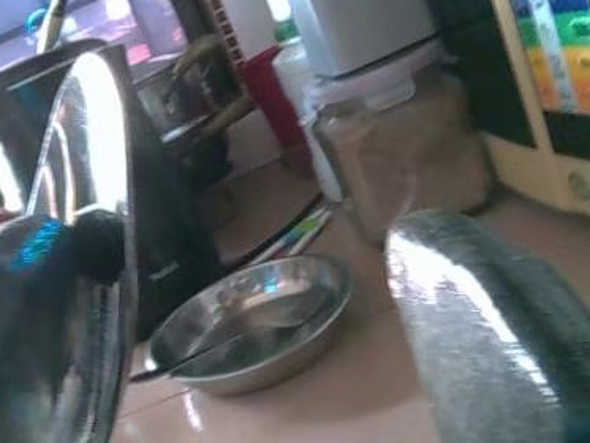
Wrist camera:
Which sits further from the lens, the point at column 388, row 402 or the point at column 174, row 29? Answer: The point at column 174, row 29.
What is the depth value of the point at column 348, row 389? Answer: 39.9 cm.
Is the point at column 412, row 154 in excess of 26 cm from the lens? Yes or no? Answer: Yes.
